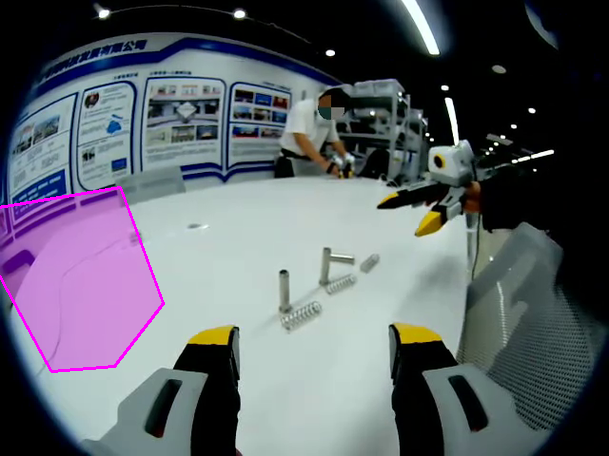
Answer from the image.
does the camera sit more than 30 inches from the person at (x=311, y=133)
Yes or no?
yes
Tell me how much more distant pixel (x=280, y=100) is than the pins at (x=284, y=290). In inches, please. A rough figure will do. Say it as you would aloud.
eighty-three inches
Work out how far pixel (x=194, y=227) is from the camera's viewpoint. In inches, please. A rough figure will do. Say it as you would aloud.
nineteen inches
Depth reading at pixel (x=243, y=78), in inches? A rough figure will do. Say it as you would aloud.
seventy-one inches
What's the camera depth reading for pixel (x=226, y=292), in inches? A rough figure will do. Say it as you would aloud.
ten inches
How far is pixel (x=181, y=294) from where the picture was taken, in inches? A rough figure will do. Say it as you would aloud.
ten inches
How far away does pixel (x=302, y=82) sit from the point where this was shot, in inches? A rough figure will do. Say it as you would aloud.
ninety-six inches
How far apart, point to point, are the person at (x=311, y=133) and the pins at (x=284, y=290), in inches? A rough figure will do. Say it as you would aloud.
fifty-five inches
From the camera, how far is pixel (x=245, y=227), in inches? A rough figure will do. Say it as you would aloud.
twenty inches
